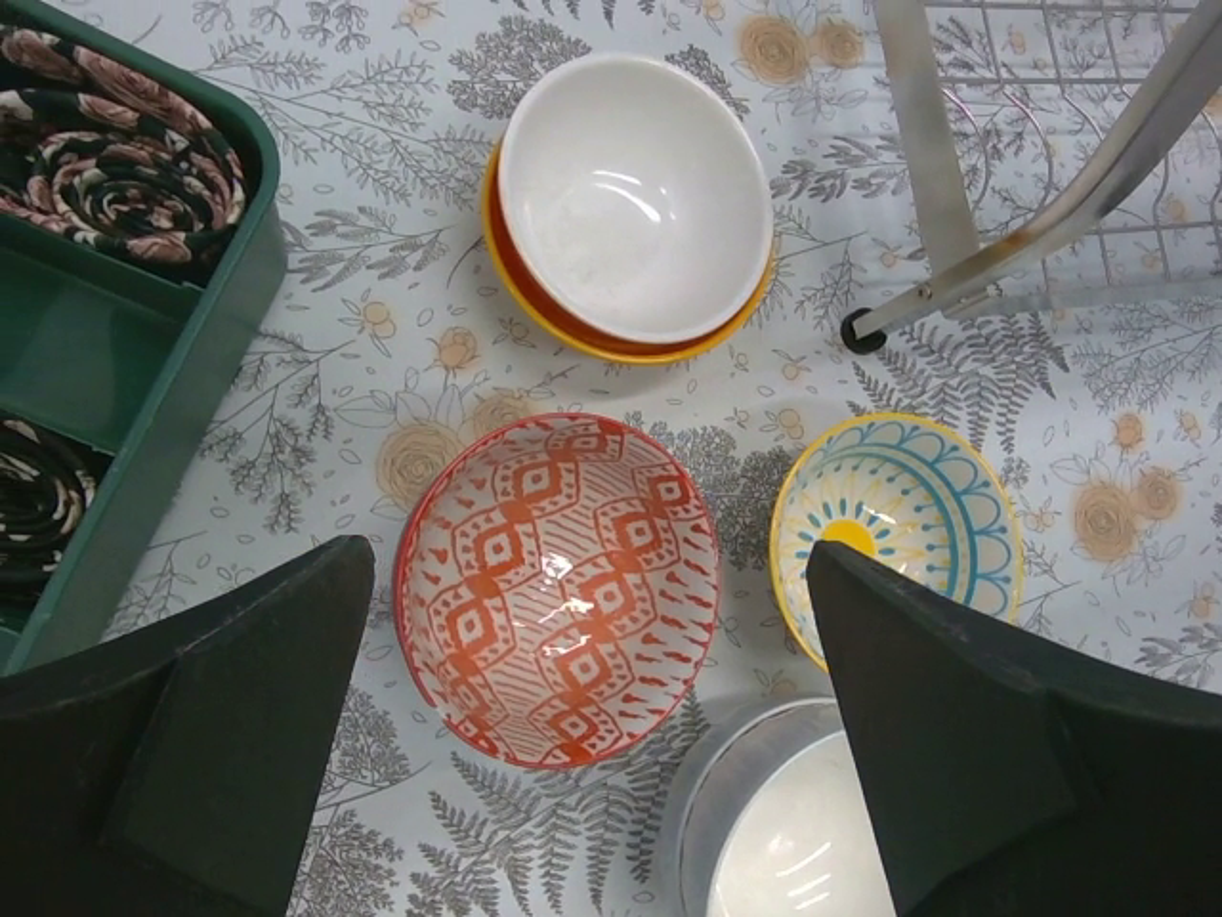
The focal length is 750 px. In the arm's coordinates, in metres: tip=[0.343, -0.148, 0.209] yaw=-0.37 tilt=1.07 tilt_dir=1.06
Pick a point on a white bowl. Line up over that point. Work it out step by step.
White bowl: pixel (631, 180)
Going straight down, the gripper lands at: (499, 576)
Gap right in the image ≈ 0.055 m
Gap up in the image ≈ 0.178 m
Image right, in the arm's axes = (cos(yaw), sin(yaw)) = (cos(-0.37), sin(-0.37)) = (0.932, -0.362)
Image up, in the arm's axes = (-sin(yaw), cos(yaw)) = (0.362, 0.932)
Move = gap right × image right + gap up × image up = 0.055 × (0.932, -0.362) + 0.178 × (0.362, 0.932) = (0.116, 0.146) m
New position = tip + move = (0.343, -0.148) + (0.116, 0.146) = (0.459, -0.002) m
Distance to move = √(0.116² + 0.146²) = 0.186 m
Lined up before the move (within 0.02 m)? 0.186 ≥ 0.02, so no
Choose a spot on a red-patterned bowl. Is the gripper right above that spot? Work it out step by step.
Red-patterned bowl: pixel (558, 558)
Going straight down, the gripper lands at: (499, 576)
Gap right in the image ≈ 0.023 m
Gap up in the image ≈ 0.007 m
Image right, in the arm's axes = (cos(yaw), sin(yaw)) = (cos(-0.37), sin(-0.37)) = (0.932, -0.362)
Image up, in the arm's axes = (-sin(yaw), cos(yaw)) = (0.362, 0.932)
Move = gap right × image right + gap up × image up = 0.023 × (0.932, -0.362) + 0.007 × (0.362, 0.932) = (0.024, -0.002) m
New position = tip + move = (0.343, -0.148) + (0.024, -0.002) = (0.367, -0.150) m
Distance to move = √(0.024² + (-0.002)²) = 0.024 m
Lined up (within 0.02 m)? 0.024 ≥ 0.02, so no
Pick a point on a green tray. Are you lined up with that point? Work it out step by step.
Green tray: pixel (121, 358)
Going straight down, the gripper lands at: (499, 576)
Gap right in the image ≈ -0.152 m
Gap up in the image ≈ 0.088 m
Image right, in the arm's axes = (cos(yaw), sin(yaw)) = (cos(-0.37), sin(-0.37)) = (0.932, -0.362)
Image up, in the arm's axes = (-sin(yaw), cos(yaw)) = (0.362, 0.932)
Move = gap right × image right + gap up × image up = -0.152 × (0.932, -0.362) + 0.088 × (0.362, 0.932) = (-0.110, 0.137) m
New position = tip + move = (0.343, -0.148) + (-0.110, 0.137) = (0.233, -0.011) m
Distance to move = √((-0.110)² + 0.137²) = 0.176 m
Lined up (within 0.02 m)? 0.176 ≥ 0.02, so no
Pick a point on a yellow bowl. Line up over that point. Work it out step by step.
Yellow bowl: pixel (516, 276)
Going straight down, the gripper lands at: (499, 576)
Gap right in the image ≈ 0.003 m
Gap up in the image ≈ 0.117 m
Image right, in the arm's axes = (cos(yaw), sin(yaw)) = (cos(-0.37), sin(-0.37)) = (0.932, -0.362)
Image up, in the arm's axes = (-sin(yaw), cos(yaw)) = (0.362, 0.932)
Move = gap right × image right + gap up × image up = 0.003 × (0.932, -0.362) + 0.117 × (0.362, 0.932) = (0.045, 0.108) m
New position = tip + move = (0.343, -0.148) + (0.045, 0.108) = (0.388, -0.040) m
Distance to move = √(0.045² + 0.108²) = 0.117 m
Lined up before the move (within 0.02 m)? 0.117 ≥ 0.02, so no
